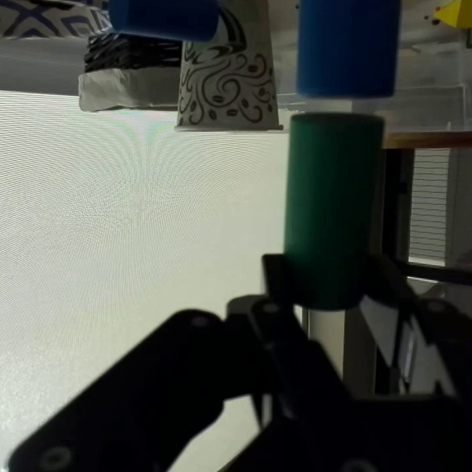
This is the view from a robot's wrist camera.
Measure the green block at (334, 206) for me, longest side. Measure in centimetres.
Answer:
6.0 cm
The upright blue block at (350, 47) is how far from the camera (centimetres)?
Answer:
13.3 cm
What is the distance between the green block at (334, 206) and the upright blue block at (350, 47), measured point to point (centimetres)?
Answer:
4.4 cm
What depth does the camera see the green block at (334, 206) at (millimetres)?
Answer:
143 mm
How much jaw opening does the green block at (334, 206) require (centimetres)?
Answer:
2.6 cm
